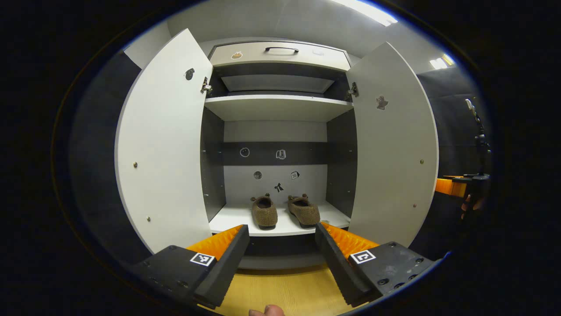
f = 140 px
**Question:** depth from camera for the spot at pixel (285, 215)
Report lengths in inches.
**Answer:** 20.0in.

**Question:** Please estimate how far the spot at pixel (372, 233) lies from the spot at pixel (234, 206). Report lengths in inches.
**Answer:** 21.9in.

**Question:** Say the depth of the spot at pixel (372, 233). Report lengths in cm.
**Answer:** 26.9cm.

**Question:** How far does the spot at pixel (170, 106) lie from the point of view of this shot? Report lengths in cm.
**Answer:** 19.3cm.

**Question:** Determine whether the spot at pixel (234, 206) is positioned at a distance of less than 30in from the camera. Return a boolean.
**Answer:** True

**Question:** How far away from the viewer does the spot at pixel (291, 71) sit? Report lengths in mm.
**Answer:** 426mm.

